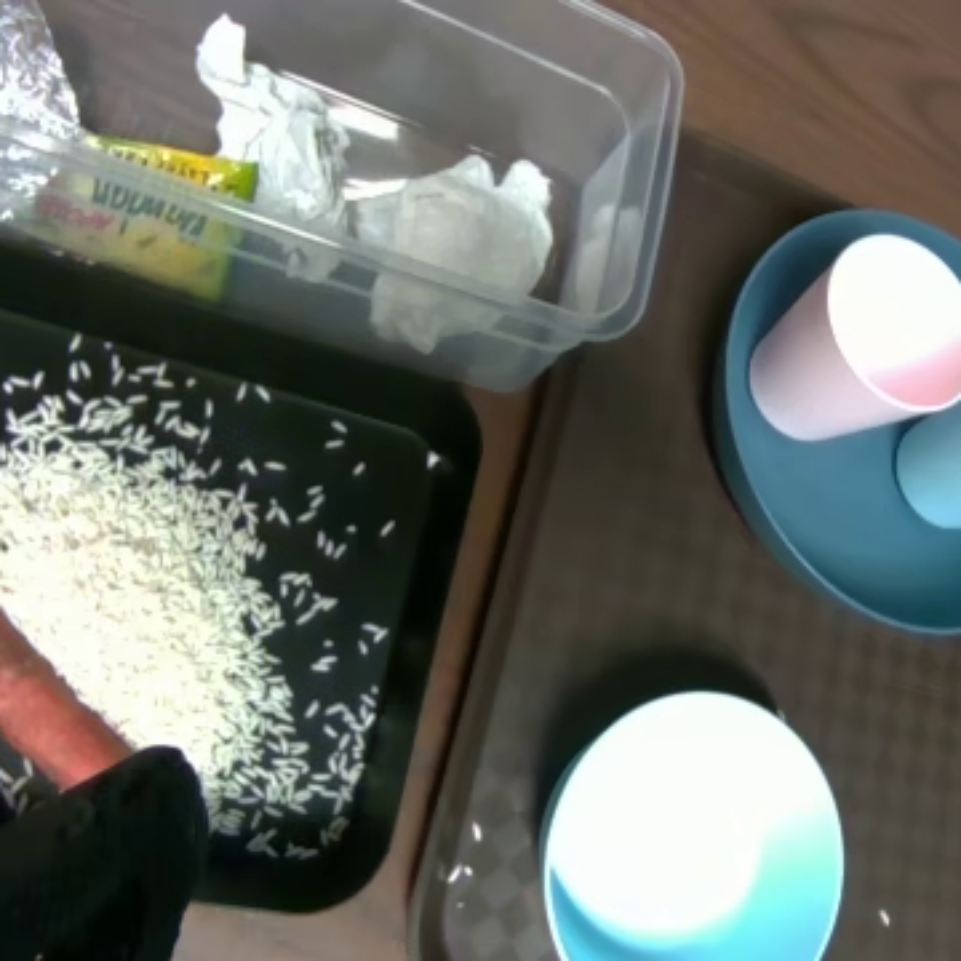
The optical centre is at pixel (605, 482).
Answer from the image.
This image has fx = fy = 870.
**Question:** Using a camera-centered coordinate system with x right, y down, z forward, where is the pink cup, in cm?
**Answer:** (10.6, -5.0, 35.9)

